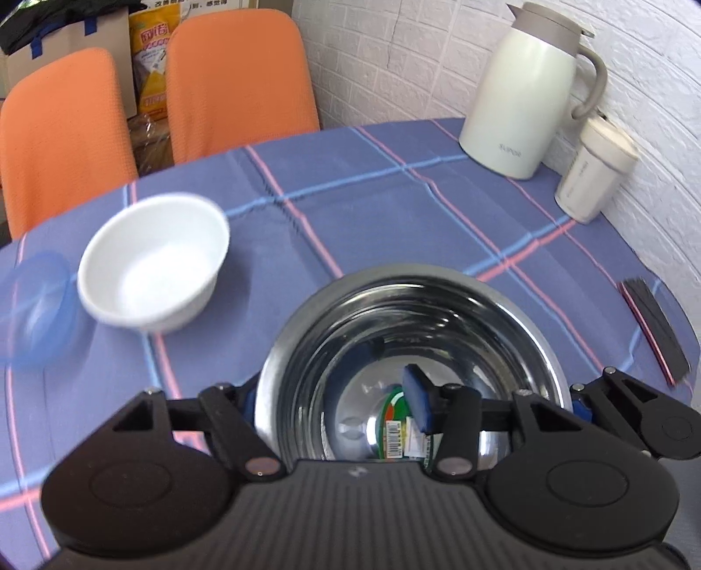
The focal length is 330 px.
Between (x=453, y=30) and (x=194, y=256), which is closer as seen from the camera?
(x=194, y=256)

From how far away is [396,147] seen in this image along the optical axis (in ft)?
1.31

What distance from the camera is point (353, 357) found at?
5.87 inches

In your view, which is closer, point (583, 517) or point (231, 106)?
point (583, 517)

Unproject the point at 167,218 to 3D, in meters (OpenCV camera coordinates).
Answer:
(-0.147, -0.055, 0.210)

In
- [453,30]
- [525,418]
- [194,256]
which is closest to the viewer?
[525,418]

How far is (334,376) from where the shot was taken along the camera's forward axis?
0.14m

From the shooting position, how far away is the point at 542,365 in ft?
0.45

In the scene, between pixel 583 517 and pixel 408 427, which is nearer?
pixel 583 517

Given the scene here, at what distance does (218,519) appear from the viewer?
0.141 ft

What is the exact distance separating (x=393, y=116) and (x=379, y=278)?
718mm

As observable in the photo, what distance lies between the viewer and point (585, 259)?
0.33 meters

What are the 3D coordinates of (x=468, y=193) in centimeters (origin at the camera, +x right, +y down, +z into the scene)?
(12.6, -11.6, 36.1)

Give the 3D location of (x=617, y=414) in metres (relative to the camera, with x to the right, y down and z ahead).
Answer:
(0.116, 0.056, 0.106)

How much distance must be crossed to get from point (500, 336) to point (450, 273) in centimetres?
4.1

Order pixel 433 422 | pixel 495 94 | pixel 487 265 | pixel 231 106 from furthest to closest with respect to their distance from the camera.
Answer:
pixel 231 106
pixel 495 94
pixel 487 265
pixel 433 422

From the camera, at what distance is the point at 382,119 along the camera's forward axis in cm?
75.6

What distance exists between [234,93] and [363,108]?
35.1 centimetres

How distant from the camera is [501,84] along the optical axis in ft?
1.09

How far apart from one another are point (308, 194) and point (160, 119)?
83.7 centimetres

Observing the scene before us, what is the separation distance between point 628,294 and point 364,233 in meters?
0.33

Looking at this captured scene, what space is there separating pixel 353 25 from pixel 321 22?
0.605 feet

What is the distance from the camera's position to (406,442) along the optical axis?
0.14 metres
